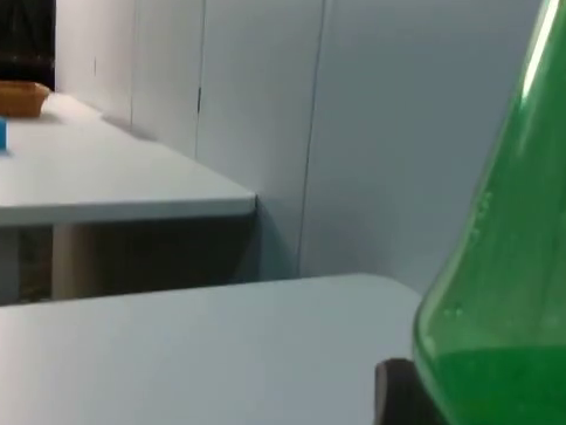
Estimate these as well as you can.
**If I'm looking through this camera, how far away is the surface at 114,410?
a: 66 cm
b: 46 cm
c: 95 cm**
b

**the surface at 308,302 or the surface at 255,19 nearer to camera
a: the surface at 255,19
b: the surface at 308,302**
b

**Given 3 cm, is the surface at 550,262 nearer the camera than that?
a: No
b: Yes**
a

**Find the depth of the surface at 239,16.
a: 107 cm
b: 52 cm
c: 26 cm
d: 219 cm**
a

